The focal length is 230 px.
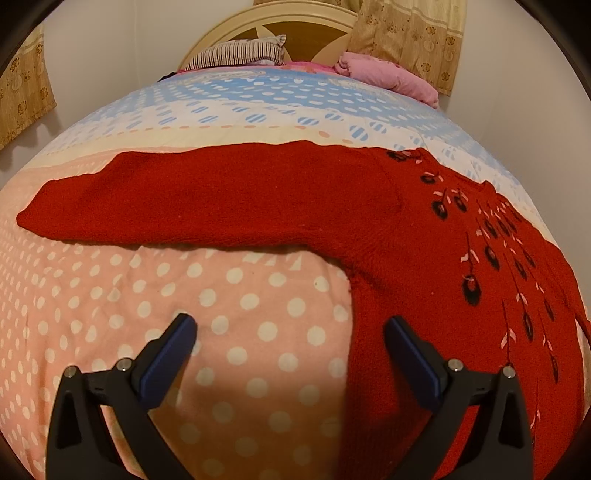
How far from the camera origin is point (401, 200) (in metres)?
0.170

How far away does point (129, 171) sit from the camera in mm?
156

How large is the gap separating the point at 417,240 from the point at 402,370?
0.313ft

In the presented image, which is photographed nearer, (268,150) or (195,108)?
(268,150)

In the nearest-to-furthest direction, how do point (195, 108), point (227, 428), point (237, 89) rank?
point (227, 428), point (195, 108), point (237, 89)

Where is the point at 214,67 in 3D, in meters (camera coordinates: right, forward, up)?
(-0.407, 0.880, 1.016)

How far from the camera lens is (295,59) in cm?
104.5

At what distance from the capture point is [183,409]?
6.8 cm

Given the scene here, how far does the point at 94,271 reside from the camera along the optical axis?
0.339ft

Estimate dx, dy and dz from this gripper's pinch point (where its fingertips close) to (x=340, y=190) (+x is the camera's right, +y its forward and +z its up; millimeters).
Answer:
(40, 33, 82)

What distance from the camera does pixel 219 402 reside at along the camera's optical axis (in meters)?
0.072

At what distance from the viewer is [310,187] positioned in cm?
16.0

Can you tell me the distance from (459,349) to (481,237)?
0.132 metres

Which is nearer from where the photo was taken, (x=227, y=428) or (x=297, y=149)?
(x=227, y=428)

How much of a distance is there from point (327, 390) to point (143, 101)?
65.6cm

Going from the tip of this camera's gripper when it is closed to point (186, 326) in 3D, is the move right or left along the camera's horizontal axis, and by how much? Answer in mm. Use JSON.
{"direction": "left", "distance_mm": 42}

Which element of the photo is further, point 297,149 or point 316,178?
point 297,149

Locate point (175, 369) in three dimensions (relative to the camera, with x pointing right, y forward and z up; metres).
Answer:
(-0.045, 0.073, -0.046)

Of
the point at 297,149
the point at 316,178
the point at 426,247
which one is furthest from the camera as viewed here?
the point at 297,149

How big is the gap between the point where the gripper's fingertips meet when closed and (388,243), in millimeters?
75

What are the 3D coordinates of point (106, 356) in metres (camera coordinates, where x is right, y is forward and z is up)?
(-0.087, 0.074, -0.050)

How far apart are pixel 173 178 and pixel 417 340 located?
18.6 centimetres

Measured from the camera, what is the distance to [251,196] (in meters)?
0.145

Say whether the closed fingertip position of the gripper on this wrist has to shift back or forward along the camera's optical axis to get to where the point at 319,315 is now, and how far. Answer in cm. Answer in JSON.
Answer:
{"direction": "back", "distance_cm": 2.9}

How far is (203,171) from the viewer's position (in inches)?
6.30

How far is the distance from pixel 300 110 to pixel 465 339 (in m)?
0.349

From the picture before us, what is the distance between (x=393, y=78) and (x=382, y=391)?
1.199 meters
